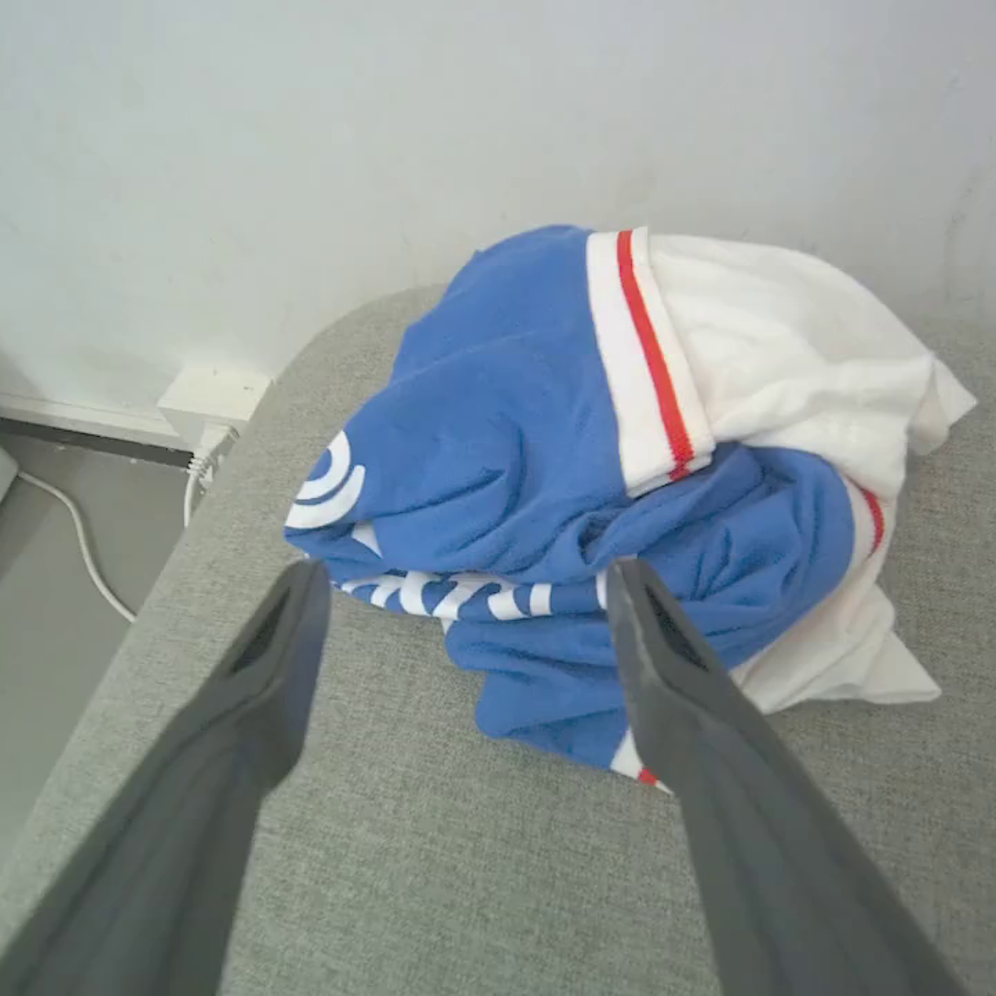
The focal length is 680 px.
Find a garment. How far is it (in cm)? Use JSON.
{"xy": [660, 399], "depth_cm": 17.3}
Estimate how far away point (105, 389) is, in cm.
69.9
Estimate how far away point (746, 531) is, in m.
0.151
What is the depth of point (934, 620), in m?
0.182
